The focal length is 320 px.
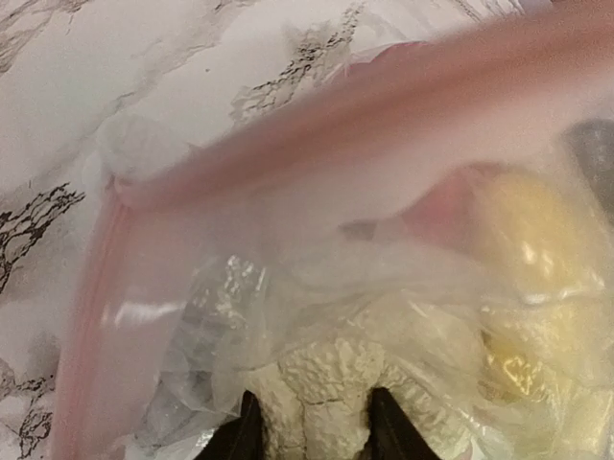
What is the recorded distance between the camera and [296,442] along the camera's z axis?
0.079 meters

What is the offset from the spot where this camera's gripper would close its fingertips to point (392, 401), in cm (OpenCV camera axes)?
(2.2, -0.6, -1.1)

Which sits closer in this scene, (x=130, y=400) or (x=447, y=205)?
(x=130, y=400)

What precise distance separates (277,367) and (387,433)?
0.037 m

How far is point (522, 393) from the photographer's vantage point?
10.9cm

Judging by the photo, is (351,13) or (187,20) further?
(351,13)

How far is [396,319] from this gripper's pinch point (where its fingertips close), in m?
0.039

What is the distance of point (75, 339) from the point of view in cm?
9.9

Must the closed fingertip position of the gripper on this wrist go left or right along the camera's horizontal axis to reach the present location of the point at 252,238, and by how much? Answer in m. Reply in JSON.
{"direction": "left", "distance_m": 0.026}

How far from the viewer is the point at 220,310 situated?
0.396ft

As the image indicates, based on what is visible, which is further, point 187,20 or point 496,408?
point 187,20

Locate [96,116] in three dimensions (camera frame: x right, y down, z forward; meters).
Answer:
(-0.092, -0.051, 0.110)

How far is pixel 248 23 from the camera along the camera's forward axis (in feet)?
0.468

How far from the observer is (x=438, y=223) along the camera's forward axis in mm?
154

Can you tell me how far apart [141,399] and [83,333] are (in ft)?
0.114

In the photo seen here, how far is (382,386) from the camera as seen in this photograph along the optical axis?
0.086 meters

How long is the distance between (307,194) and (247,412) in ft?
0.311

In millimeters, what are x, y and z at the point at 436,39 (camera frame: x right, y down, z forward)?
(95, -151, 205)

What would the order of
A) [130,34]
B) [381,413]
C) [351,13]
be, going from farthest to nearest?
[351,13] → [130,34] → [381,413]

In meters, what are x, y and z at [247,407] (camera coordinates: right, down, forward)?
(-0.018, 0.047, 0.079)

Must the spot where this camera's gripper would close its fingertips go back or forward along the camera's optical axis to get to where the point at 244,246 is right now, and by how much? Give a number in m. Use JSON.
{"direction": "forward", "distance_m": 0.037}

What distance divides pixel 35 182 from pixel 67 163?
0.053 ft

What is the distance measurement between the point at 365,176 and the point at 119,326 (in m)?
0.128

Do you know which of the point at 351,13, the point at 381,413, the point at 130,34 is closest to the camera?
the point at 381,413

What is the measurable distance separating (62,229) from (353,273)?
121 mm

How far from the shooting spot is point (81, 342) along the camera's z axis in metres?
0.100

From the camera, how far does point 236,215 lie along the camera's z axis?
13.2cm
